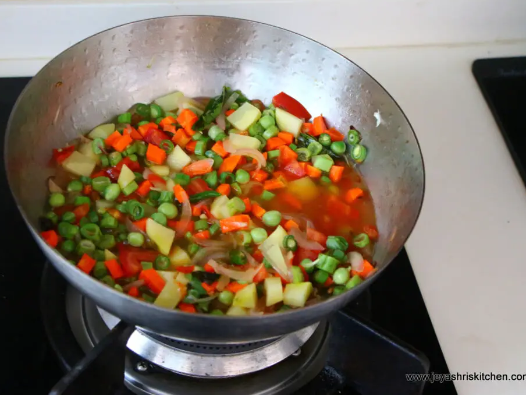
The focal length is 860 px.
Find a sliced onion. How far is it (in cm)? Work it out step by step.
Pixel: (235, 273)
Edge pixels: (207, 263), (256, 274)
Size in pixels = √((256 − 207)² + (274 − 263)²) = 50 px
True size ≈ 2.8 cm
Distance = focal length × true size / size in pixels = 860 × 2.8 / 50 = 48.2 cm
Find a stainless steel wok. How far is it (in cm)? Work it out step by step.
Pixel: (204, 73)
Edge pixels: (14, 112), (422, 162)
Size in pixels = √((422 − 14)² + (162 − 112)²) = 411 px
True size ≈ 25.8 cm
Distance = focal length × true size / size in pixels = 860 × 25.8 / 411 = 54.0 cm
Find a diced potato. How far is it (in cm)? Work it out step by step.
Pixel: (160, 236)
Edge pixels: (148, 218), (170, 251)
Size in pixels = √((170 − 148)² + (251 − 218)²) = 40 px
True size ≈ 2.3 cm
Distance = focal length × true size / size in pixels = 860 × 2.3 / 40 = 49.4 cm
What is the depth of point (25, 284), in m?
0.494
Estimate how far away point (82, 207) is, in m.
0.517
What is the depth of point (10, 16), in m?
0.579
